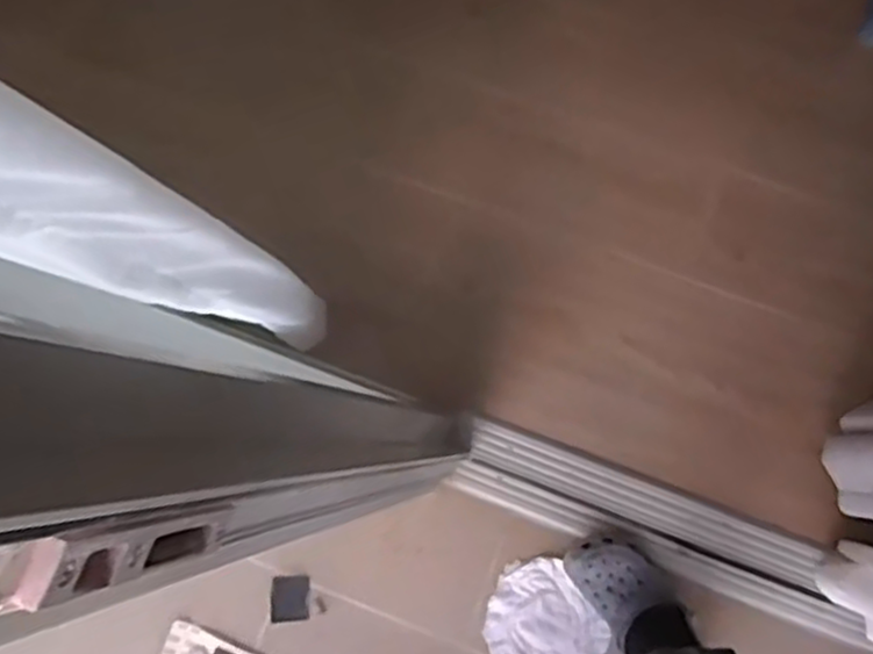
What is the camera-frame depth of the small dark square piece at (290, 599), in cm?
128.5
